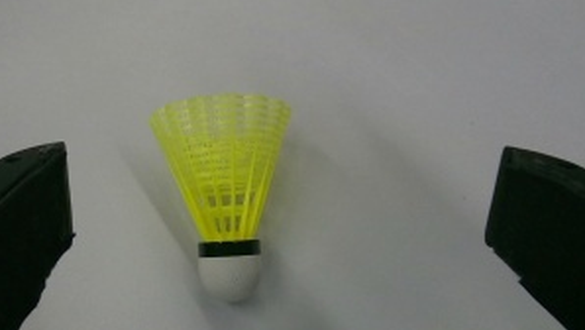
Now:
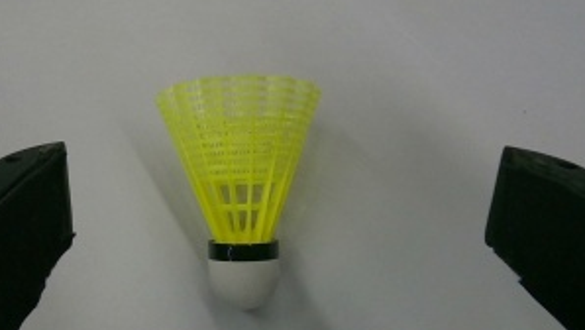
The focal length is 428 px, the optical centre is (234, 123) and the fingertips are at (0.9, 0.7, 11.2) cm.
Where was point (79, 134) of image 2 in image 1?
[78, 153]
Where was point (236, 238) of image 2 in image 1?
[222, 237]
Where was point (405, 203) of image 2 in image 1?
[372, 205]
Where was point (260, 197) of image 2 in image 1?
[242, 199]
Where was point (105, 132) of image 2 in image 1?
[101, 153]
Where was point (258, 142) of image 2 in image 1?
[238, 151]
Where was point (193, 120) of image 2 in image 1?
[182, 135]
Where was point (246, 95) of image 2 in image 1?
[226, 111]
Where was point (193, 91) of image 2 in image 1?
[181, 110]
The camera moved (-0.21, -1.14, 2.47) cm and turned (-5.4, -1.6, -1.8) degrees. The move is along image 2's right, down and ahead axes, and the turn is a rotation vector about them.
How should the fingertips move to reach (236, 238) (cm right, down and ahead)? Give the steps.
Same point in image 1: (222, 237)
Lens distortion: small
Corrected for the turn = (222, 237) rotated by (5.4, 1.6, 1.8) degrees = (231, 194)
Shift in y = 194 - 238 = -44 px
Pixels from centre = 194 - 123 = 71 px
Depth = (focal length · move down - pixels from centre · move ahead) / shift = (428 · (-1.14) - 71 · 2.47) / (-44) = (-487.92 - 175.37) / (-44) = -663.29 / (-44) = 15.1 cm
Right of the camera = (x - centre x) · depth / focal length = (236 - 234) · 15.1 / 428 = 0.1 cm
Down from the camera = (y - centre y) · depth / focal length = (238 - 123) · 15.1 / 428 = 4.1 cm
Offset = (right, down, depth) - fingertips = (0.1, 4.1, 15.1) - (0.9, 0.7, 11.2) = (-0.8, 3.4, 3.9) cm
Between the fingers? no
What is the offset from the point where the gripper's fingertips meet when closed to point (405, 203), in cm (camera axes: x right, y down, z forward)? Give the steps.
Same point in image 1: (372, 205)
Lens distortion: small
Corrected for the turn = (372, 205) rotated by (5.4, 1.6, 1.8) degrees = (381, 169)
Shift in y = 169 - 203 = -34 px
Pixels from centre = 169 - 123 = 46 px
Depth = (focal length · move down - pixels from centre · move ahead) / shift = (428 · (-1.14) - 46 · 2.47) / (-34) = (-487.92 - 113.62) / (-34) = -601.54 / (-34) = 17.7 cm
Right of the camera = (x - centre x) · depth / focal length = (405 - 234) · 17.7 / 428 = 7.1 cm
Down from the camera = (y - centre y) · depth / focal length = (203 - 123) · 17.7 / 428 = 3.3 cm
Offset = (right, down, depth) - fingertips = (7.1, 3.3, 17.7) - (0.9, 0.7, 11.2) = (6.2, 2.6, 6.5) cm
Between the fingers? no
